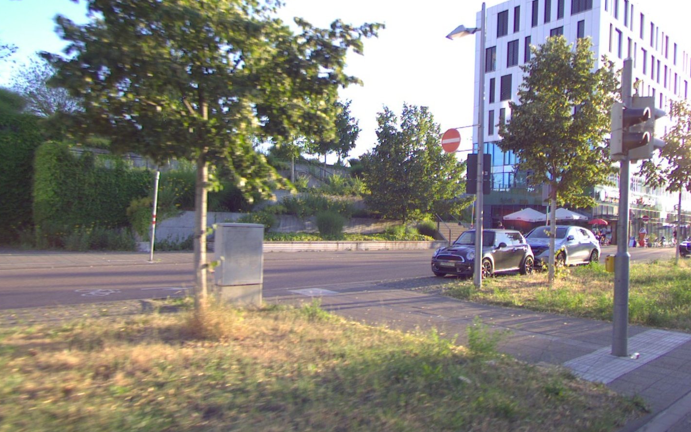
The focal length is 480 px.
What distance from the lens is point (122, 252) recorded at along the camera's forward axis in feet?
56.4

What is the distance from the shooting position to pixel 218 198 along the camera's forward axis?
2188cm

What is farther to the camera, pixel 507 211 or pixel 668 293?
pixel 507 211

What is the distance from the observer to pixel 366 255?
2049 centimetres

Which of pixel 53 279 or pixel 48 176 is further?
pixel 48 176

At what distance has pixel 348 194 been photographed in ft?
97.2

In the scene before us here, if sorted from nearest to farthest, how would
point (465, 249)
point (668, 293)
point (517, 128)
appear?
point (668, 293) → point (517, 128) → point (465, 249)

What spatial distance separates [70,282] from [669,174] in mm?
20945

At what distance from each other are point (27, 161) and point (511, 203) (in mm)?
44749

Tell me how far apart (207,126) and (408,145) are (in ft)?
73.5

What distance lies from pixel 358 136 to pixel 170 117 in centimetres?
4077

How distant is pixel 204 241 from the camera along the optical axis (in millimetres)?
5919

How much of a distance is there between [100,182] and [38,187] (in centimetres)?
230

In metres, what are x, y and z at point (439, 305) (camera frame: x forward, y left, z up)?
(9.36, -1.84, -1.67)

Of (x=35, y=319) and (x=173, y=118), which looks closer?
(x=173, y=118)

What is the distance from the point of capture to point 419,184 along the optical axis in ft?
88.3

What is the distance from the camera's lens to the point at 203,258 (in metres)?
5.92

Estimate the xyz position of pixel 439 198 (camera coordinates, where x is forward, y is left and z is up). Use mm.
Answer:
(27975, -5458, 969)

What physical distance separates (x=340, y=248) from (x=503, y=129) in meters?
11.8

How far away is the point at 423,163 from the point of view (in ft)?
83.1

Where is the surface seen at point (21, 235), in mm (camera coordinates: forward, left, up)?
(19101, 13073, -768)

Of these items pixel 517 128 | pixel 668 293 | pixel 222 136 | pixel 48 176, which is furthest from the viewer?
pixel 48 176

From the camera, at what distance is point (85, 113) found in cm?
488
